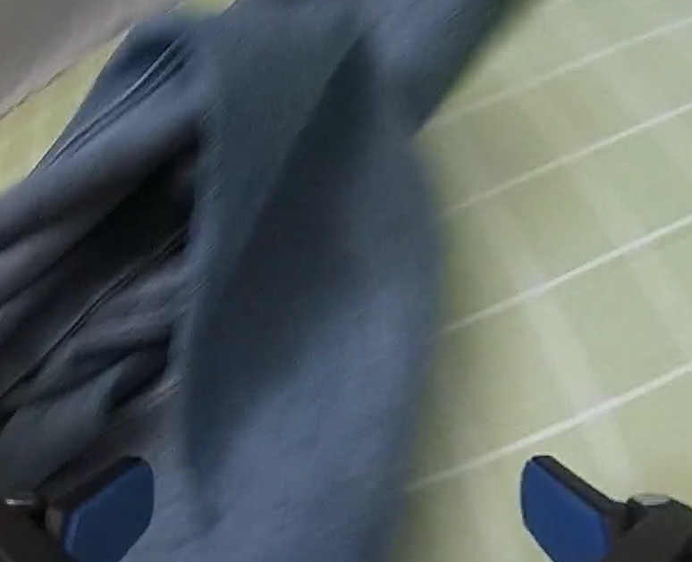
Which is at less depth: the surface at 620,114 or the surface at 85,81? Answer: The surface at 620,114.
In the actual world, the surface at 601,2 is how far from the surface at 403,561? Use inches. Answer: Around 10.3 inches.
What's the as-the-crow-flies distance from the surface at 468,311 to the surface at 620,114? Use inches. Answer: Around 4.2 inches.
